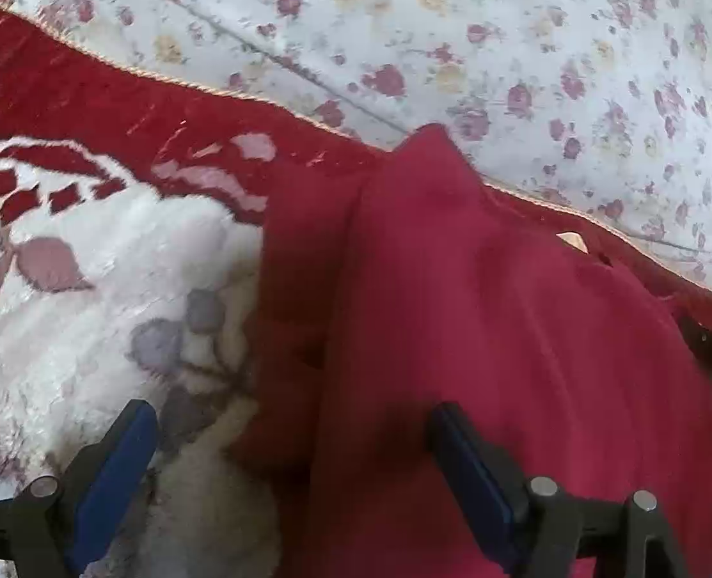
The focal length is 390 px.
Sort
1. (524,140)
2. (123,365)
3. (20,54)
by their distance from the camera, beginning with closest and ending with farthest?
(123,365) < (20,54) < (524,140)

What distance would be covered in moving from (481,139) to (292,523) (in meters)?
0.305

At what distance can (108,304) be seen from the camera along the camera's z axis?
0.465ft

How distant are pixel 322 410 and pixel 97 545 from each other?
0.077m

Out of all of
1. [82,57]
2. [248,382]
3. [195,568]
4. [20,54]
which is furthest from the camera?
[82,57]

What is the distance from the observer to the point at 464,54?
0.263 m

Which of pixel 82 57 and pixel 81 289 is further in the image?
pixel 82 57

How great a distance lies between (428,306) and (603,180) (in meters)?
0.313

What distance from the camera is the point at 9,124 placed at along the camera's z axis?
6.80 inches

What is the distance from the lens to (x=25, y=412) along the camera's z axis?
0.354 ft

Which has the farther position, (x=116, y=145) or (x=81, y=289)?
(x=116, y=145)

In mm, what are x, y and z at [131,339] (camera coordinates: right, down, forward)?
(-84, 19, 130)

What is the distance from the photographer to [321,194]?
172 mm

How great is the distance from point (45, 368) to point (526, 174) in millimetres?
372

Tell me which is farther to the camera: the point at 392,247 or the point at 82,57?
the point at 82,57

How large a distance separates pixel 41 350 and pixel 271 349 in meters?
0.102

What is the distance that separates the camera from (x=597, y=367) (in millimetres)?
175

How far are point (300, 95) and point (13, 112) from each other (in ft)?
0.726

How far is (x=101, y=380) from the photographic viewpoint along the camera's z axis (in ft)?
0.393

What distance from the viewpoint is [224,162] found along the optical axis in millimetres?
206

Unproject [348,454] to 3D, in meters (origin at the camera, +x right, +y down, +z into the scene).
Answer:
(-0.001, 0.049, 0.110)

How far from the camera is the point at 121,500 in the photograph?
7.2cm

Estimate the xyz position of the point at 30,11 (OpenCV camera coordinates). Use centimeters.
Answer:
(-26.7, -25.1, 18.5)
